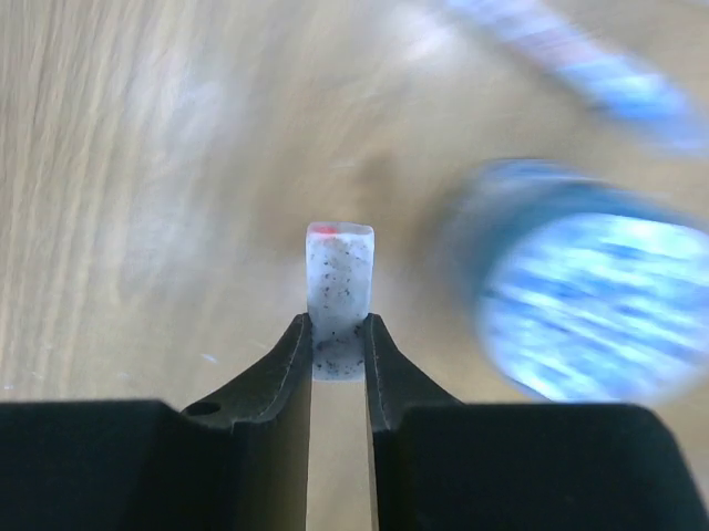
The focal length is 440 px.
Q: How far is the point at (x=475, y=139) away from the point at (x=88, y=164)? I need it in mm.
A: I get 155 mm.
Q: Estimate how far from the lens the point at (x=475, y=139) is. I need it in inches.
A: Its depth is about 6.9 in.
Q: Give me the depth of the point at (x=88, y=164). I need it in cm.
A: About 17.1 cm.
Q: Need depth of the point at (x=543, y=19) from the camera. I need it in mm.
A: 159 mm.
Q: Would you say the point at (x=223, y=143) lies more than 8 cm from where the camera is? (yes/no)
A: yes
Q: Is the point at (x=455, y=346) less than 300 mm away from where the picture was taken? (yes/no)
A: yes
